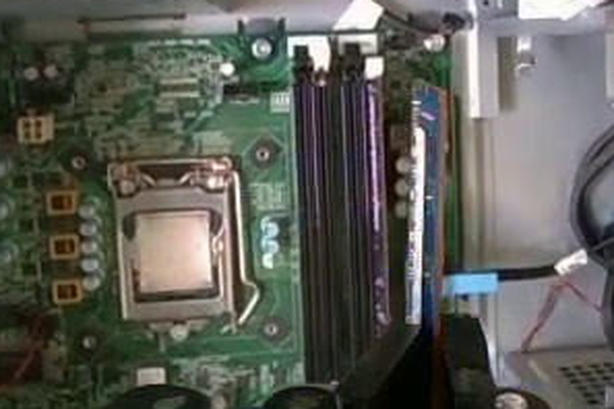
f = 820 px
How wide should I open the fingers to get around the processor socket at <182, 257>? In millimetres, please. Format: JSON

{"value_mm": 50}

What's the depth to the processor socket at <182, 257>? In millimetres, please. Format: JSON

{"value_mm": 336}

